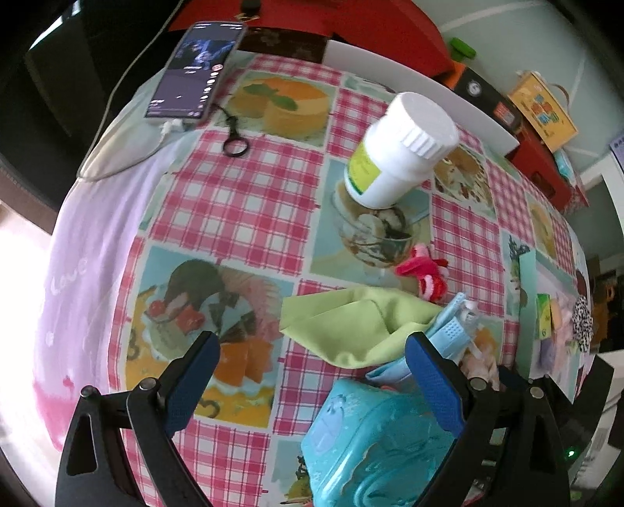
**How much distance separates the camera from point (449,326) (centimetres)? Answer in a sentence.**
The range from the camera to point (449,326) is 13.0 cm.

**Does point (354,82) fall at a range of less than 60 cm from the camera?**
Yes

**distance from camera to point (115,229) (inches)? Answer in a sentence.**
The estimated depth of point (115,229) from the camera is 5.8 in.

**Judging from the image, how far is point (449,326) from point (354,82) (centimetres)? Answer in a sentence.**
From point (449,326) to point (354,82) it is 30.5 cm.

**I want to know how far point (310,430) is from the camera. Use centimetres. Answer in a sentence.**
From the viewpoint of this photo, point (310,430) is 14.4 cm away.

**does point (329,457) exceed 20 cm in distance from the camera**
No

